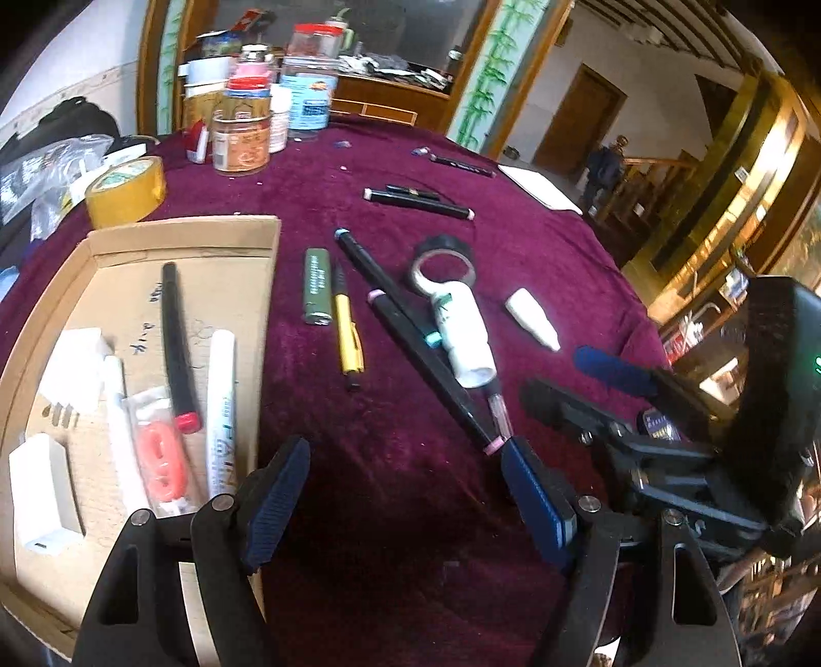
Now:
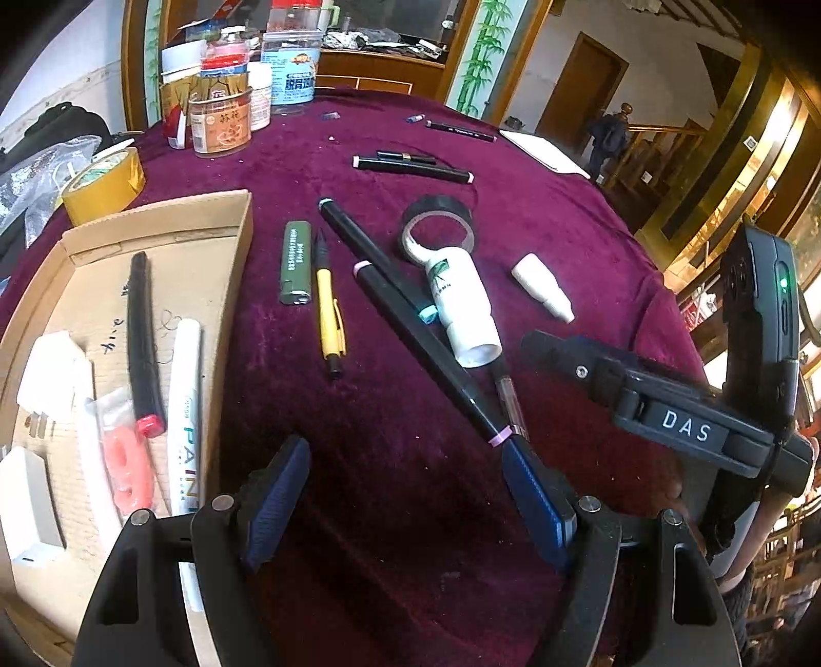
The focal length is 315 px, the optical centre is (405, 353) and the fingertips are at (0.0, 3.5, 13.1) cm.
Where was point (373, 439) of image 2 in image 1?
[386, 445]
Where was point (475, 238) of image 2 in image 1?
[476, 274]
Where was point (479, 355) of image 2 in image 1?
[476, 376]
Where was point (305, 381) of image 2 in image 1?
[327, 393]
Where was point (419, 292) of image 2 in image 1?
[425, 320]
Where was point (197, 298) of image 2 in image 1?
[228, 311]
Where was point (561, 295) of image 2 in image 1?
[548, 327]
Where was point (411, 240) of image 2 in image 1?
[419, 274]
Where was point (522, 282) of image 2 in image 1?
[514, 314]
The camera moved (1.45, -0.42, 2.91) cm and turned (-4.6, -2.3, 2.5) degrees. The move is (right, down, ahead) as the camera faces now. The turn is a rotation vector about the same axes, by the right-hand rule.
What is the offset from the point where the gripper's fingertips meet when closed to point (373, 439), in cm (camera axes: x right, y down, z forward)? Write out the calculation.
In image 1: (386, 445)
Lens distortion: small
Corrected for the turn = (386, 445) rotated by (4.6, 2.3, -2.5) degrees = (402, 418)
Disparity in x = 402 - 373 = 29 px
Pixels from centre = 402 - 405 = -3 px
Depth = (focal length * move right - pixels from centre * move ahead) / disparity = (315 * 1.45 - (-3) * 2.91) / 29 = (456.75 - (-8.73)) / 29 = 465.48 / 29 = 16.1 cm
Right of the camera = (x - centre x) * depth / focal length = (373 - 405) * 16.1 / 315 = -1.6 cm
Down from the camera = (y - centre y) * depth / focal length = (439 - 353) * 16.1 / 315 = 4.4 cm
From the fingertips = (right, down, depth) - fingertips = (-1.6, 4.4, 16.1) - (0.0, 3.5, 13.1) = (-1.6, 0.9, 3.0) cm
Between the fingers? no
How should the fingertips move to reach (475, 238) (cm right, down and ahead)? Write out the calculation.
In image 1: (476, 274)
Lens distortion: too large to triangulate
Estimated depth ~ 21.4 cm
Right of the camera ~ 5.1 cm
Down from the camera ~ -8.4 cm
From the fingertips = (right, down, depth) - fingertips = (5.1, -8.4, 21.4) - (0.0, 3.5, 13.1) = (5.1, -11.9, 8.3) cm
Between the fingers? no
